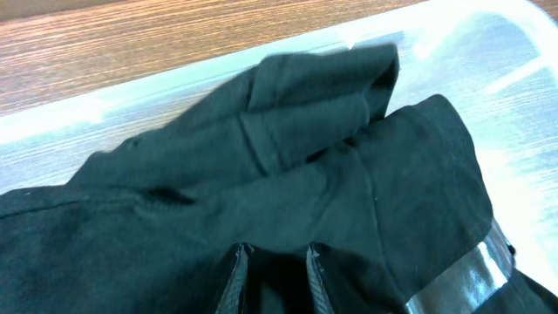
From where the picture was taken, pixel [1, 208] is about 192 mm away.
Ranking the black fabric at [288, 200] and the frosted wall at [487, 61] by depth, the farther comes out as the frosted wall.
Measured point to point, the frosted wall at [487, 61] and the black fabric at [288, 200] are 224 mm apart.
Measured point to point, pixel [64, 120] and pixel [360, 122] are 223 mm apart.
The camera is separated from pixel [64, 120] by 211 mm.
